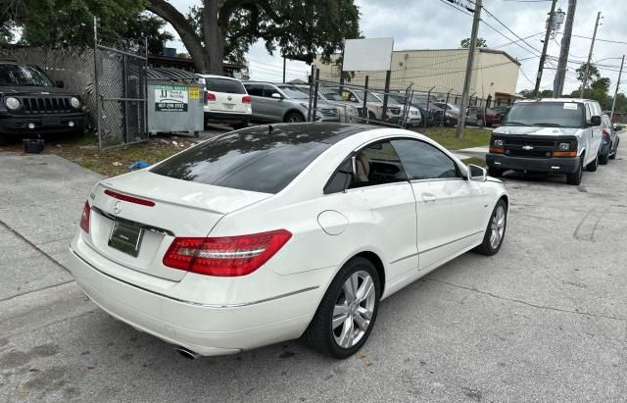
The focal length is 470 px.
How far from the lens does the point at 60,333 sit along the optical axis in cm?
336

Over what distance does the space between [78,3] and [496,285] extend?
11115 mm

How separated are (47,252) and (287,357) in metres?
2.97

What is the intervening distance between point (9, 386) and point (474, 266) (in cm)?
425

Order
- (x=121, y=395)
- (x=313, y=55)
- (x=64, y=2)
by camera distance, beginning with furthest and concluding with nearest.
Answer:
(x=313, y=55), (x=64, y=2), (x=121, y=395)

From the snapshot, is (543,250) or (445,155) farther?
(543,250)

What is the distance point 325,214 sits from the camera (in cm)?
288

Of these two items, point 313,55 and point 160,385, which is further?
point 313,55

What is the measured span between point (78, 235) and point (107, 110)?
762cm

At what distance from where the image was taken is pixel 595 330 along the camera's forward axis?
3.71m

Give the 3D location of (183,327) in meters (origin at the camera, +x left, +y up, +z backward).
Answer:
(0.68, -0.66, -2.47)

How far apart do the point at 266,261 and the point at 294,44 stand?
29726 millimetres

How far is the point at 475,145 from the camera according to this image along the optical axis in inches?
711

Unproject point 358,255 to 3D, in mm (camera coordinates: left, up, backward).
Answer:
(-294, -355, -3121)

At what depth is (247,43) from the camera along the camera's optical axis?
115 ft

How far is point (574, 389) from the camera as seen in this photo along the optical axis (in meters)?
2.91

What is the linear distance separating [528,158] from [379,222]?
852 centimetres

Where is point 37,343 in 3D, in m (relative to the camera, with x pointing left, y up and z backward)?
(1.87, -0.96, -3.21)

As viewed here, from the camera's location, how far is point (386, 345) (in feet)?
11.1

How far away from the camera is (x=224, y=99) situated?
45.0 feet

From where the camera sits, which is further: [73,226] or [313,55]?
[313,55]

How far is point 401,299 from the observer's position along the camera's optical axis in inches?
164

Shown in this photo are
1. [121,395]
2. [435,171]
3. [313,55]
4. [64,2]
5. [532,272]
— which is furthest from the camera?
[313,55]
